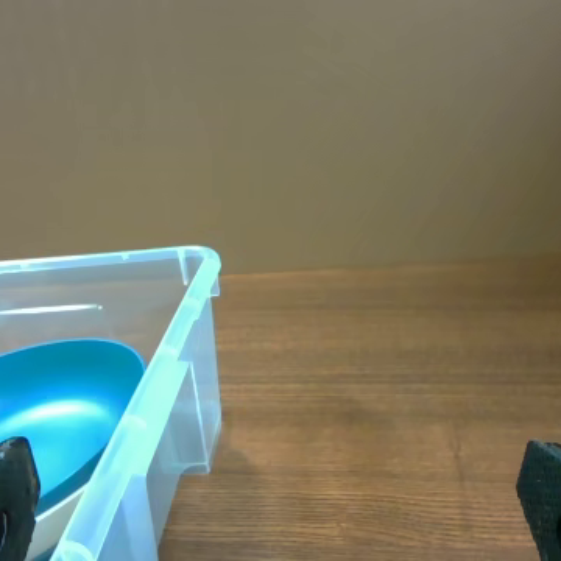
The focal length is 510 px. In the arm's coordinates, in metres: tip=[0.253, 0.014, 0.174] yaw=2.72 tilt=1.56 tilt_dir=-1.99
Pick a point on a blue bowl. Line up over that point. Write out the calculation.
Blue bowl: at (2, 413)
Going straight down, the gripper lands: below the picture
Offset right in the picture ≈ -0.232 m
Offset up in the picture ≈ 0.221 m
Picture right, in the arm's axes = (cos(yaw), sin(yaw)) = (cos(2.72), sin(2.72)) = (-0.912, 0.409)
Picture up, in the arm's axes = (-sin(yaw), cos(yaw)) = (-0.409, -0.912)
Move = offset right * picture right + offset up * picture up = -0.232 * (-0.912, 0.409) + 0.221 * (-0.409, -0.912) = (0.121, -0.296) m
Goal = tip + move = (0.253, 0.014) + (0.121, -0.296) = (0.374, -0.282) m
Length of the move = sqrt(0.121^2 + (-0.296)^2) = 0.320 m
Lined up before moving (within 0.02 m)? 0.320 >= 0.02, so no
